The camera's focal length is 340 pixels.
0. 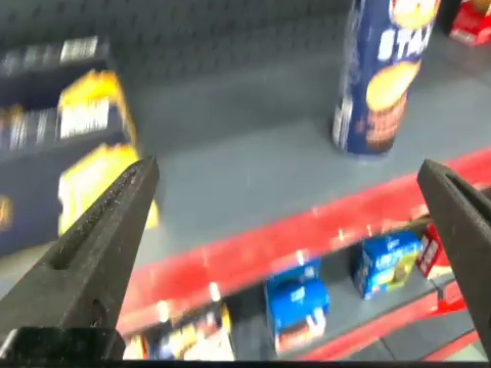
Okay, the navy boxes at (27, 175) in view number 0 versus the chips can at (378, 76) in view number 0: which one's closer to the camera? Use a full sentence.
Of the navy boxes at (27, 175) in view number 0 and the chips can at (378, 76) in view number 0, the lower depth value goes to the navy boxes.
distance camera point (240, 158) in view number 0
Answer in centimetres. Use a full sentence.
The depth of point (240, 158) in view number 0 is 35.3 cm.
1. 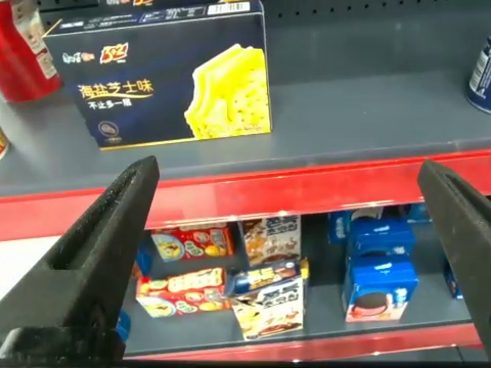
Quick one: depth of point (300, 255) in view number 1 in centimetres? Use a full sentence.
Point (300, 255) in view number 1 lies at roughly 66.2 cm from the camera.
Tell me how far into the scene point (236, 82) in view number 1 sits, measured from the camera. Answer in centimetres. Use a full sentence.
Point (236, 82) in view number 1 sits 26.9 cm from the camera.
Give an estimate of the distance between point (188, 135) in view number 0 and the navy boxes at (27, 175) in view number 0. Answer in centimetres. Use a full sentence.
The real-world distance between point (188, 135) in view number 0 and the navy boxes at (27, 175) in view number 0 is approximately 18.0 cm.
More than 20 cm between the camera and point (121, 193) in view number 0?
No.
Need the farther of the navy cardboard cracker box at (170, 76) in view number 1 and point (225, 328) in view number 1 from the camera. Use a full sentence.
Of the navy cardboard cracker box at (170, 76) in view number 1 and point (225, 328) in view number 1, the one farther from the camera is point (225, 328) in view number 1.
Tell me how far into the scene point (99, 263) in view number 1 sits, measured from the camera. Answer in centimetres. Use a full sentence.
From the lens, point (99, 263) in view number 1 is about 8.1 cm away.
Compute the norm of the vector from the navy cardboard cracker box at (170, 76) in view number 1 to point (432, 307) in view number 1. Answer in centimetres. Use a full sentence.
Measured in 3D, the distance from the navy cardboard cracker box at (170, 76) in view number 1 to point (432, 307) in view number 1 is 54.8 cm.
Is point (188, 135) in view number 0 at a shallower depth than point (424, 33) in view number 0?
No.
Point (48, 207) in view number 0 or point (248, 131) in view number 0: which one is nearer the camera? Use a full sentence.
Between point (248, 131) in view number 0 and point (48, 207) in view number 0, the nearer to the camera turns out to be point (48, 207) in view number 0.
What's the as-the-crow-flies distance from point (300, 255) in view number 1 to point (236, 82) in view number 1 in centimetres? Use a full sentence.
A straight line from point (300, 255) in view number 1 to point (236, 82) in view number 1 would be 46.6 cm long.
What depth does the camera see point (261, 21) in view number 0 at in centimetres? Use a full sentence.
The distance from the camera to point (261, 21) in view number 0 is 46.6 cm.
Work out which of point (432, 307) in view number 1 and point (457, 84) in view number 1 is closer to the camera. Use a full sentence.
Comparing point (432, 307) in view number 1 and point (457, 84) in view number 1, the smaller distance from the camera belongs to point (457, 84) in view number 1.
